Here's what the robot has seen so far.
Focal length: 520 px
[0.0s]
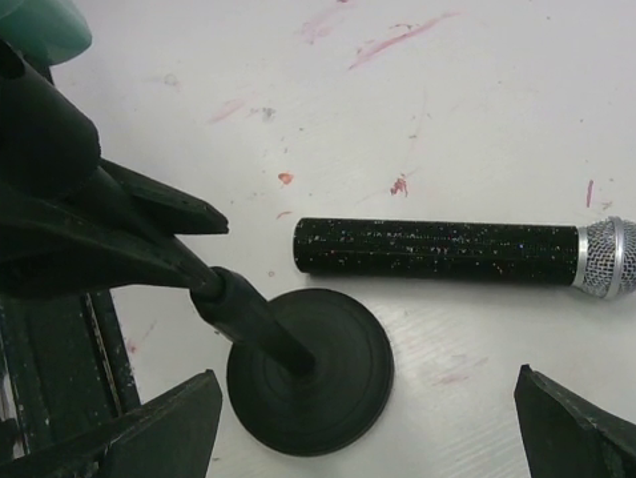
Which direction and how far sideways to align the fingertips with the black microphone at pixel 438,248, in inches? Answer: Right by 1.6 in
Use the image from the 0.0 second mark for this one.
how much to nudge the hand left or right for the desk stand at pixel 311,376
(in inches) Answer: Left by 1.6 in
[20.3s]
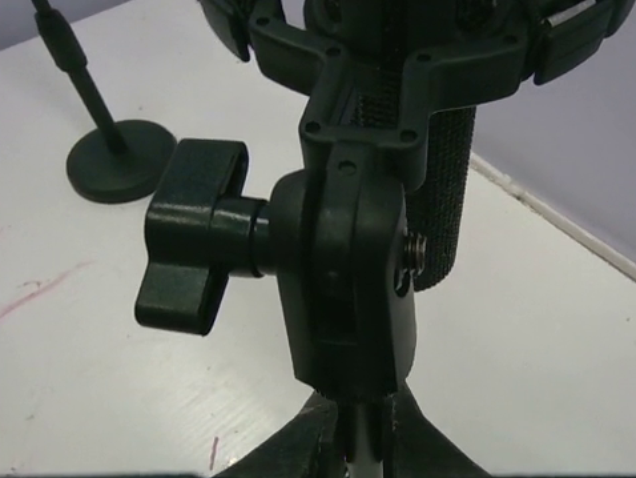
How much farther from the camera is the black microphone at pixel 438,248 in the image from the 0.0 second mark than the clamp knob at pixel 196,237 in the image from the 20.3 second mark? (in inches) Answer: 9.5 in
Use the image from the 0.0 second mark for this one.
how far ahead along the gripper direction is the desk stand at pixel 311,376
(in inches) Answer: Approx. 4.2 in
